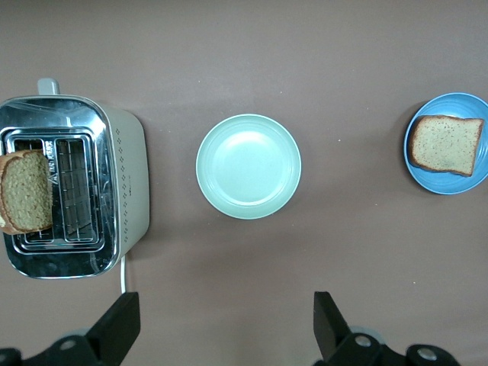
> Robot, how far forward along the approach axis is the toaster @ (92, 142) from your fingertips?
23.2 centimeters
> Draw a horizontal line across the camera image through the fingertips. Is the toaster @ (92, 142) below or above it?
above
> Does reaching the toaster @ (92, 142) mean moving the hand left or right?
left
